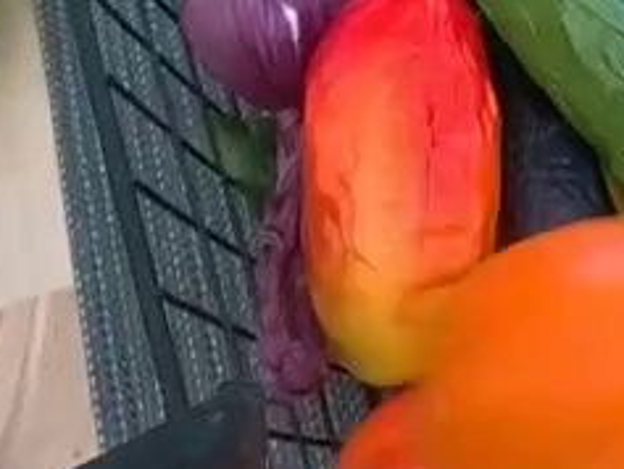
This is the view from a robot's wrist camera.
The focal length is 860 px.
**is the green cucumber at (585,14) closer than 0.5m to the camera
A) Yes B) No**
A

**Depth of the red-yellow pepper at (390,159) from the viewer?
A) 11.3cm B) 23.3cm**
B

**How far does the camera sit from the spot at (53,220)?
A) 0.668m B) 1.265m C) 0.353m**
C

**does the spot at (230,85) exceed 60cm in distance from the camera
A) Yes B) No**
B

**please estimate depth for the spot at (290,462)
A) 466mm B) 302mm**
B

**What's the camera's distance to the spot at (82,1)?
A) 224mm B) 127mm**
A

